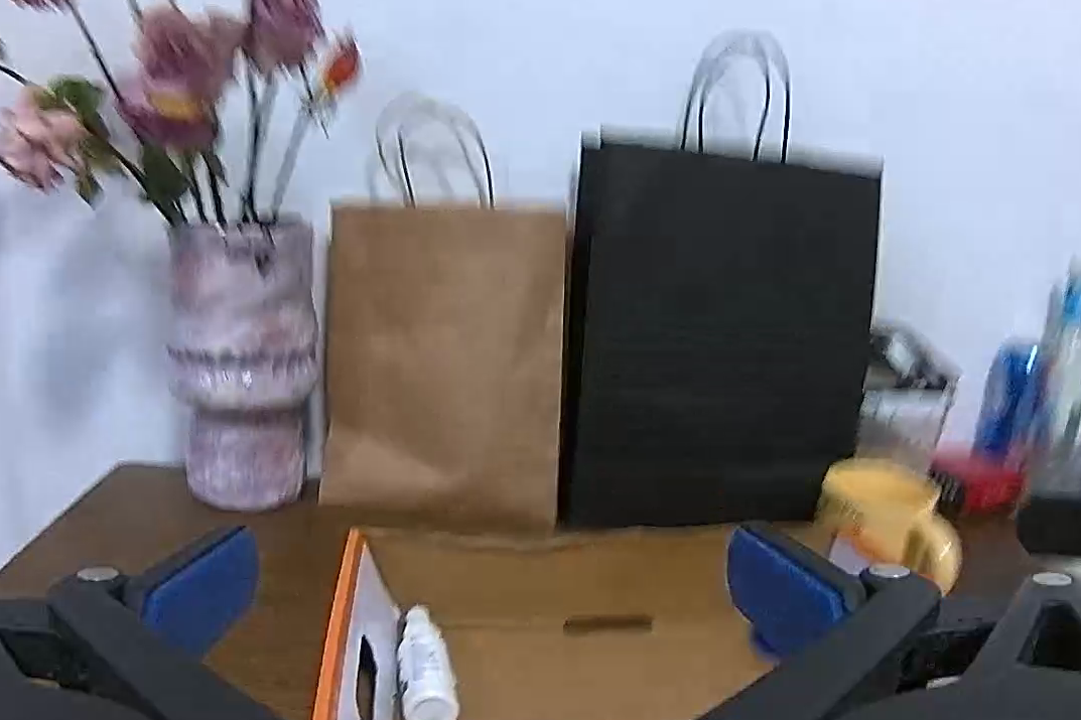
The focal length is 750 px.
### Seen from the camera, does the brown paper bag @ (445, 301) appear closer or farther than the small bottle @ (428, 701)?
farther

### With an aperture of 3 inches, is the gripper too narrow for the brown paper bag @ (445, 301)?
yes

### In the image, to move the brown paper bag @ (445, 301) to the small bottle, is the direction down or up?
down

